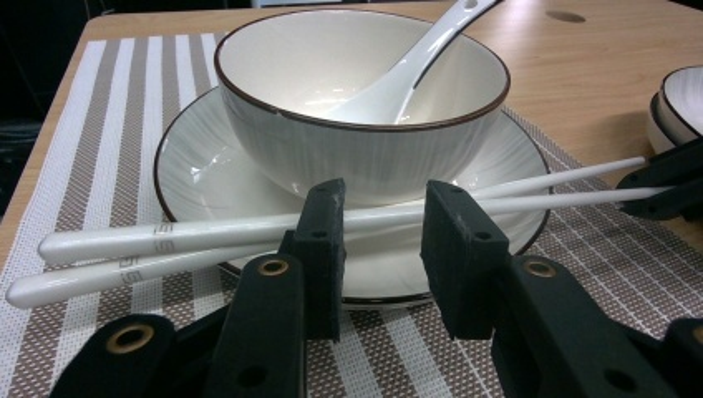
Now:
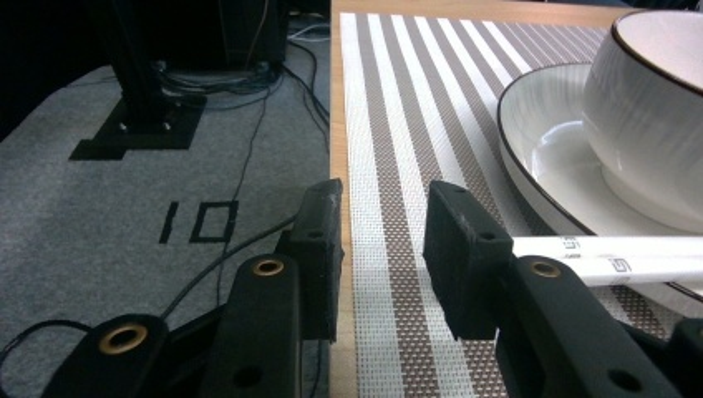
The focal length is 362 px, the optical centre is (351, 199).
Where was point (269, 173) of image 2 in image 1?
hidden
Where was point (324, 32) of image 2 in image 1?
hidden
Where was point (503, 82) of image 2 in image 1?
hidden
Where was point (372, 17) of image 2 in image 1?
[126, 42]
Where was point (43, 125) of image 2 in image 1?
out of view
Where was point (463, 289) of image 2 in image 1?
on the gripper
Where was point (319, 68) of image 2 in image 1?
hidden
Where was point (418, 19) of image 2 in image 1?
[179, 38]
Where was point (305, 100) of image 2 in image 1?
hidden
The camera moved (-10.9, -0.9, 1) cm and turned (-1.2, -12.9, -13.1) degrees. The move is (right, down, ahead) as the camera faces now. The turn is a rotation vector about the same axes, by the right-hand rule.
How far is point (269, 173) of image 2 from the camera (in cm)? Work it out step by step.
Same point in image 1: hidden, so can't triangulate
Estimated depth ~ 110.7 cm
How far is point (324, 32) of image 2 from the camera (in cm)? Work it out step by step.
Same point in image 1: hidden, so can't triangulate
Estimated depth ~ 187.5 cm
